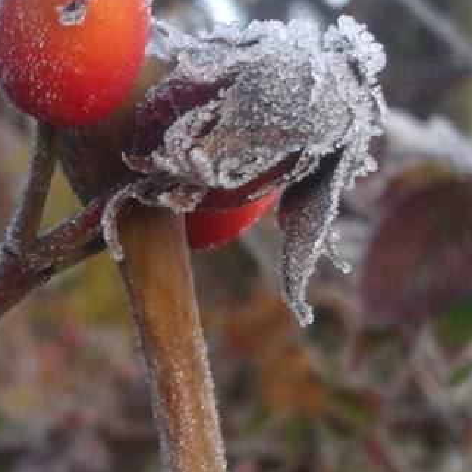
Give me the depth of the green stem near (32, 191).
=> 0.157 meters
i need the depth for the spot at (75, 9)
=> 0.152 meters
For this image, determine the depth of the spot at (296, 151).
=> 0.154 meters
How far does the spot at (178, 466) lie from the point of view of this shot?
=> 0.153 meters
distance camera the spot at (169, 288)
=> 0.157 meters
